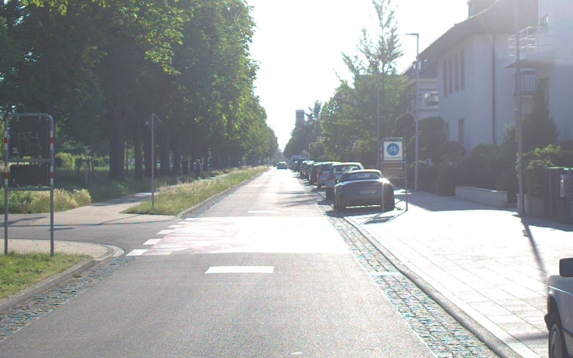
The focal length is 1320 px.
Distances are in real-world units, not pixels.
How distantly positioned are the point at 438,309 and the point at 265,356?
13.3 feet

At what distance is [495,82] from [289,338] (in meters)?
53.1

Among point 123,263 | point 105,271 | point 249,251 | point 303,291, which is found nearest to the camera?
point 303,291

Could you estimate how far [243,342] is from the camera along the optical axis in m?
11.2

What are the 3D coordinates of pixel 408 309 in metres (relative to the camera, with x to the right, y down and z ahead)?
(1.31, 1.39, 14.18)

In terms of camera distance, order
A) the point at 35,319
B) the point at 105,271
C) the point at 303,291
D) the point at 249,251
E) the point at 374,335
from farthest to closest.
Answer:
the point at 249,251
the point at 105,271
the point at 303,291
the point at 35,319
the point at 374,335

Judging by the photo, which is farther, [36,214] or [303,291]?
[36,214]

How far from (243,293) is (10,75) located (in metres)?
33.1

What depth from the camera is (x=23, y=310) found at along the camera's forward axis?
1410 centimetres

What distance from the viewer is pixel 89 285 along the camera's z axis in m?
17.0

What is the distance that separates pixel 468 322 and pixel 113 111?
2305 inches

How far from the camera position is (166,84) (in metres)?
67.2

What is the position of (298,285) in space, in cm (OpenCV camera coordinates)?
(15, 134, 1665)

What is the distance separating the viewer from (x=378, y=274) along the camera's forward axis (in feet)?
60.4

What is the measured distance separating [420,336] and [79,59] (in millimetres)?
39228

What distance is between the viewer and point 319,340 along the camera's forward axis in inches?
449

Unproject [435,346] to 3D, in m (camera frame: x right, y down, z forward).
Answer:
(1.27, 1.42, 11.20)

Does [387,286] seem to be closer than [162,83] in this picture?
Yes

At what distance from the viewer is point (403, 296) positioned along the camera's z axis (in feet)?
51.2

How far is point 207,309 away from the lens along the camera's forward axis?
13749 mm

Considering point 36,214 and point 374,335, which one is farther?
point 36,214

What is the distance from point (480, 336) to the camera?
1188cm

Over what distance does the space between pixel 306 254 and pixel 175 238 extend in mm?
5052
